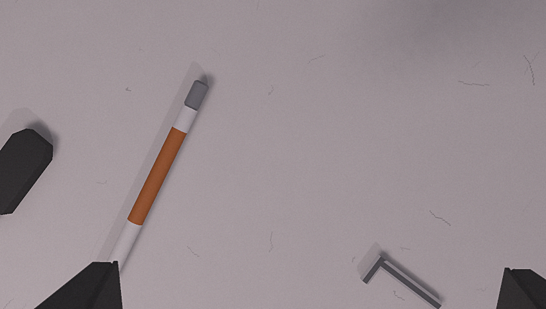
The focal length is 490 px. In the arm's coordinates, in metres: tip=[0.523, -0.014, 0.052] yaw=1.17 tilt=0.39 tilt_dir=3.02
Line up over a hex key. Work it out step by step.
Hex key: at (400, 279)
Going straight down, the gripper lands at: (318, 226)
Gap right in the picture: about 0.038 m
Gap up in the picture: about -0.022 m
Picture right, in the arm's axes = (cos(yaw), sin(yaw)) = (cos(1.17), sin(1.17)) = (0.390, 0.921)
Picture up, in the arm's axes = (-sin(yaw), cos(yaw)) = (-0.921, 0.390)
Move = gap right * picture right + gap up * picture up = 0.038 * (0.390, 0.921) + (-0.022) * (-0.921, 0.390) = (0.035, 0.026) m
Target = tip + move = (0.523, -0.014) + (0.035, 0.026) = (0.558, 0.012) m
Distance to move = sqrt(0.035^2 + 0.026^2) = 0.044 m
Lined up before moving (within 0.02 m)? 0.044 >= 0.02, so no
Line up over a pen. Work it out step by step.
Pen: at (158, 172)
Going straight down, the gripper lands at: (318, 226)
Gap right in the picture: about -0.076 m
Gap up in the picture: about 0.024 m
Picture right, in the arm's axes = (cos(yaw), sin(yaw)) = (cos(1.17), sin(1.17)) = (0.390, 0.921)
Picture up, in the arm's axes = (-sin(yaw), cos(yaw)) = (-0.921, 0.390)
Move = gap right * picture right + gap up * picture up = -0.076 * (0.390, 0.921) + 0.024 * (-0.921, 0.390) = (-0.052, -0.061) m
Target = tip + move = (0.523, -0.014) + (-0.052, -0.061) = (0.471, -0.075) m
Distance to move = sqrt((-0.052)^2 + (-0.061)^2) = 0.080 m
Lined up before moving (within 0.02 m)? 0.080 >= 0.02, so no
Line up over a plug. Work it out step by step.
Plug: at (21, 167)
Going straight down, the gripper lands at: (318, 226)
Gap right in the picture: about -0.144 m
Gap up in the picture: about 0.026 m
Picture right, in the arm's axes = (cos(yaw), sin(yaw)) = (cos(1.17), sin(1.17)) = (0.390, 0.921)
Picture up, in the arm's axes = (-sin(yaw), cos(yaw)) = (-0.921, 0.390)
Move = gap right * picture right + gap up * picture up = -0.144 * (0.390, 0.921) + 0.026 * (-0.921, 0.390) = (-0.080, -0.122) m
Target = tip + move = (0.523, -0.014) + (-0.080, -0.122) = (0.443, -0.136) m
Distance to move = sqrt((-0.080)^2 + (-0.122)^2) = 0.146 m
Lined up before moving (within 0.02 m)? 0.146 >= 0.02, so no
